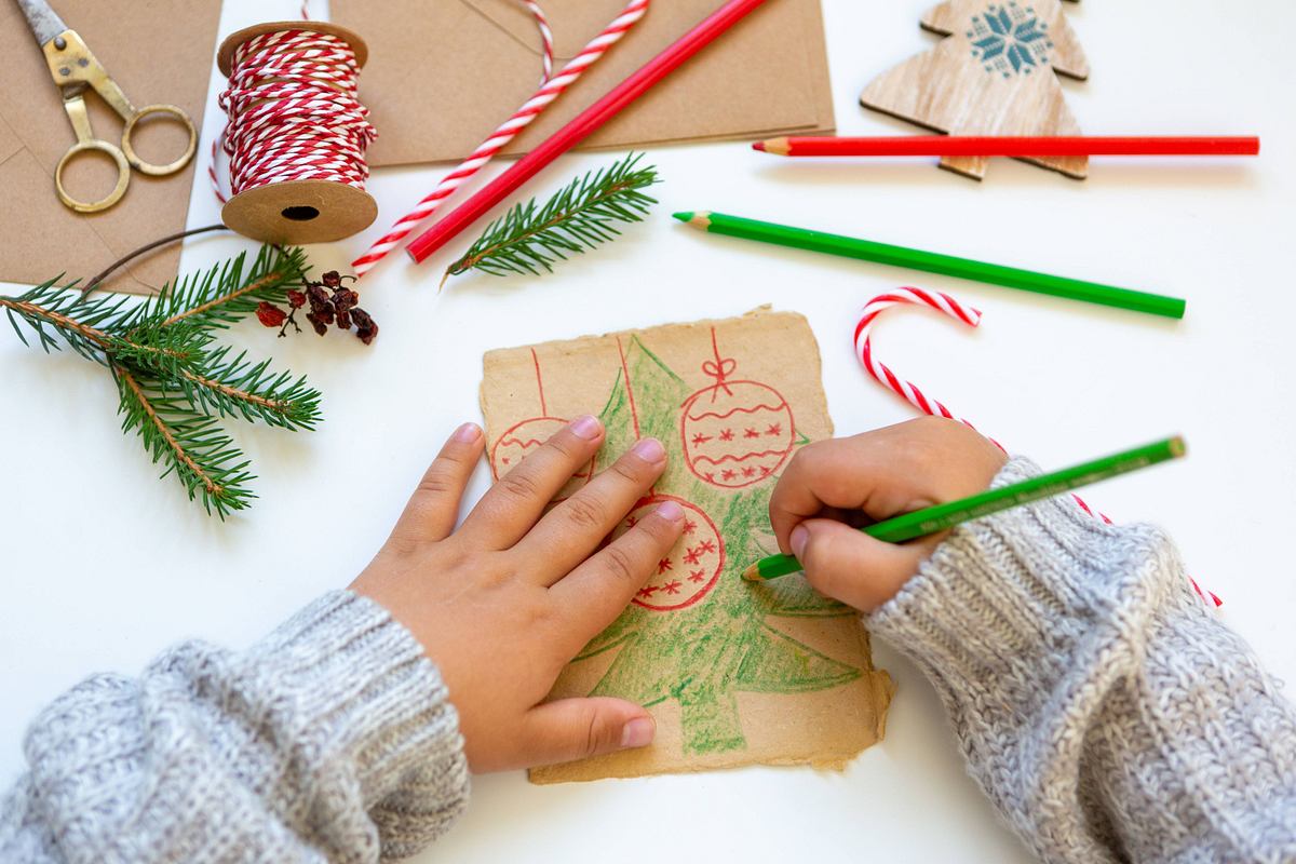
Operator: Depth reading at the point at (856, 553)? I need it in cm.
Robot: about 42.0 cm
Operator: please estimate depth for the candy cane at (913, 389)
I need it in cm.
Robot: about 47.1 cm
Operator: If I drew a straight line from the knitted cuff at (1016, 596) to the wooden spool of twine at (296, 132), how long would it be? I need it in cm.
Robot: about 26.3 cm
Operator: In this picture, how far from the camera is the green colored pencil at (934, 265)? I need it in cm.
Robot: about 48.4 cm
Operator: Give me the depth of the wooden spool of twine at (296, 132). I need it in cm.
Robot: about 45.7 cm
Operator: Of the red colored pencil at (1009, 147) and the knitted cuff at (1016, 596), which is a longer way from the camera?
Robot: the red colored pencil
Operator: Along the viewing direction, how far away is the point at (921, 699)? I need it in cm.
Robot: about 44.8 cm
Operator: Depth estimate for the point at (418, 244), please. I need it in cm.
Robot: about 48.2 cm
